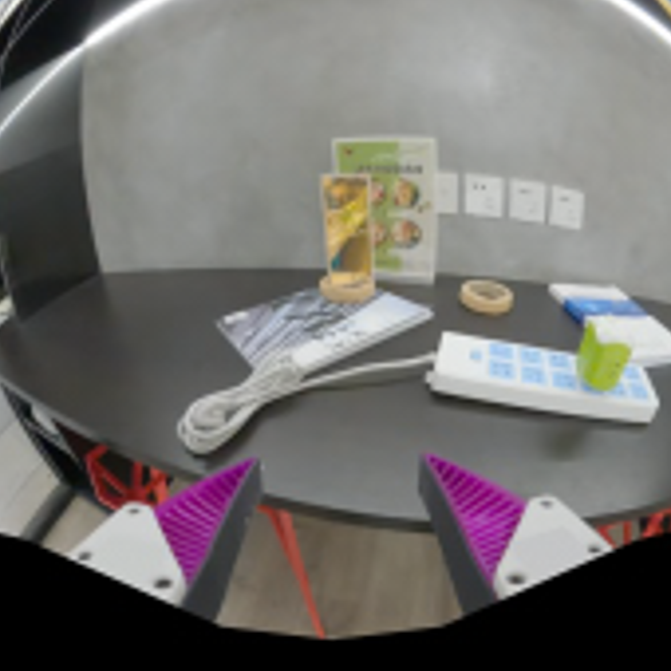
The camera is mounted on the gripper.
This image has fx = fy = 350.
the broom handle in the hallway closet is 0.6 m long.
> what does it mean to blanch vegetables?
boil them briefly, then cool them in ice water
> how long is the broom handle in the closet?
the broom handle is 0.6 m long.
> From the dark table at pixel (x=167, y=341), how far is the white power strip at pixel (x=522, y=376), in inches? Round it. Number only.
21
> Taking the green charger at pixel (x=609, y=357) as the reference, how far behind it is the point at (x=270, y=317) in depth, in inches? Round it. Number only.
12
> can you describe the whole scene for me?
a gripper with purple ridged fingers faces a dark table against a grey wall with white wall plates. on the table are a white power strip with a green plug in it and a coiled cable, a magazine, a roll of tape and a couple of upright printed signs. some red metal legs and a wooden-looking floor show below the table.
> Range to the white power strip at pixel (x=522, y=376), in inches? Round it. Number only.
14
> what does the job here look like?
it looks like the gripper is being used to plug something into the power strip or unplug it.
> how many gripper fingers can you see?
there are two gripper fingers.
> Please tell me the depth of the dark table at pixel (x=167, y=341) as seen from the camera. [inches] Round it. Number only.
22
